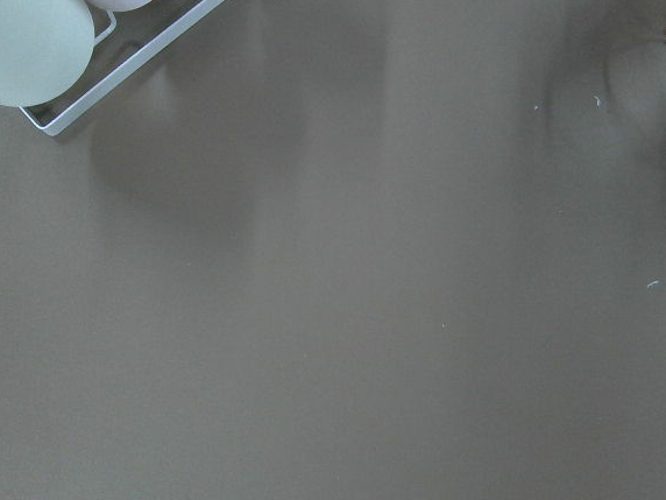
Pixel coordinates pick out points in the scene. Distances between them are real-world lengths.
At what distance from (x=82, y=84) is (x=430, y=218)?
0.254 meters

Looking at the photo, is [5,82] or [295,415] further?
[295,415]

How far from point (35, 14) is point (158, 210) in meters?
0.139

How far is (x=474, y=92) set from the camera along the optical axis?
0.386 meters

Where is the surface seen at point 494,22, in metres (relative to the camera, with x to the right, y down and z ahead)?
(0.117, -0.165, 0.393)

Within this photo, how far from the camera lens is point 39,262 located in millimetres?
363

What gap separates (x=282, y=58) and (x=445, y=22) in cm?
12.1

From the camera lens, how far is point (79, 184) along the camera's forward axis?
371 millimetres

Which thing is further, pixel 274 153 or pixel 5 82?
pixel 274 153

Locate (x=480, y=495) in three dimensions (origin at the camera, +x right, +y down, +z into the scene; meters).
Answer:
(0.097, 0.162, 0.352)

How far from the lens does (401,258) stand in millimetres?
370

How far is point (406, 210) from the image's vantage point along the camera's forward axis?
374mm

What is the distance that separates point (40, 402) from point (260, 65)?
0.268 meters

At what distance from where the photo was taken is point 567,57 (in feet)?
1.284

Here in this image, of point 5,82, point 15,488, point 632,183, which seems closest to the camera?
point 5,82

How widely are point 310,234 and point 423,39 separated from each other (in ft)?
0.536

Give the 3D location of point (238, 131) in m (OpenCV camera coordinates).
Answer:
(-0.065, -0.082, 0.378)

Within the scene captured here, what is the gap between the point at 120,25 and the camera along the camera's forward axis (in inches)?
14.98

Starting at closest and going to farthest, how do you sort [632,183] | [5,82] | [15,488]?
[5,82] → [15,488] → [632,183]

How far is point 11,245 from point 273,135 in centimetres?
18.8

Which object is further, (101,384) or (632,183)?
(632,183)

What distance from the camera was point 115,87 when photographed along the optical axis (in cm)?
37.9

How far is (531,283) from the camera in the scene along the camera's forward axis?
370 mm
